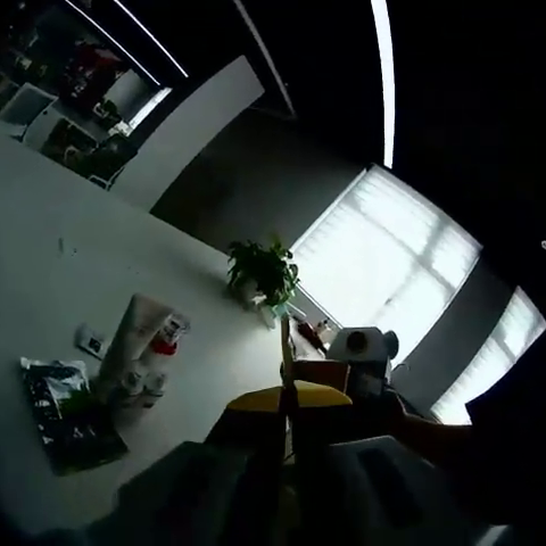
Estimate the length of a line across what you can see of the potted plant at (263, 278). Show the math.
Physical size ≈ 34.6 cm
Edges: (263, 247), (263, 316)
Size in the image = 316 - 247 = 69 px
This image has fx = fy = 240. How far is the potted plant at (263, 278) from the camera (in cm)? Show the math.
Distance = focal length × physical size / size in the image = 240 × 34.6 / 69 = 120.3 cm
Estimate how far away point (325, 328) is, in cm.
168.1
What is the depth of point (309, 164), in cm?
294.4
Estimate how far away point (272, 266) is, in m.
1.133
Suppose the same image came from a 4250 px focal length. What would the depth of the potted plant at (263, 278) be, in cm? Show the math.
Distance = focal length × physical size / size in the image = 4250 × 34.6 / 69 = 2131.2 cm
